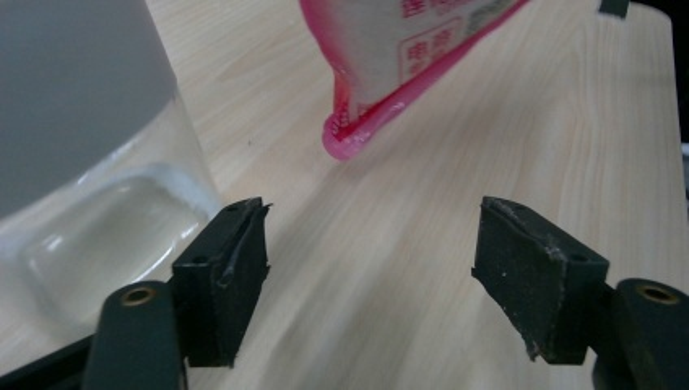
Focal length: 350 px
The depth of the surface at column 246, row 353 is 119 mm.
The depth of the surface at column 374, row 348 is 121 mm.
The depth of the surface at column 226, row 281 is 70 mm.
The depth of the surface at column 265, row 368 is 117 mm.
